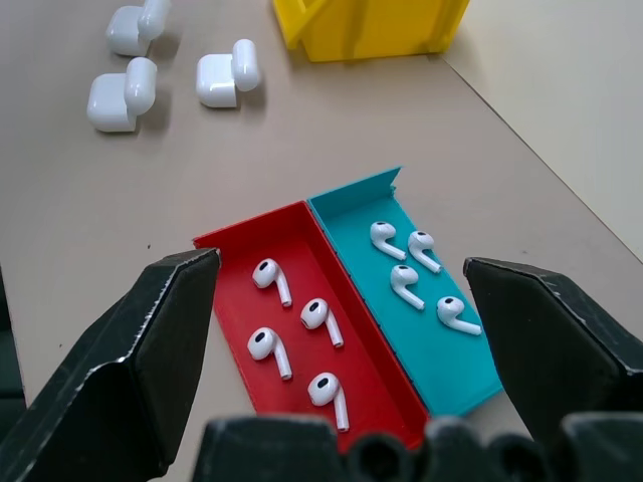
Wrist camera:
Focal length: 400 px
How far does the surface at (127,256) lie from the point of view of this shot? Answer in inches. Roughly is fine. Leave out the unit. 9
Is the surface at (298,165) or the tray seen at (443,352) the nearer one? tray seen at (443,352)
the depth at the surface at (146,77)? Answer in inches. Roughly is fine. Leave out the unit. 11
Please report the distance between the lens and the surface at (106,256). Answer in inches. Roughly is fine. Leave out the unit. 9
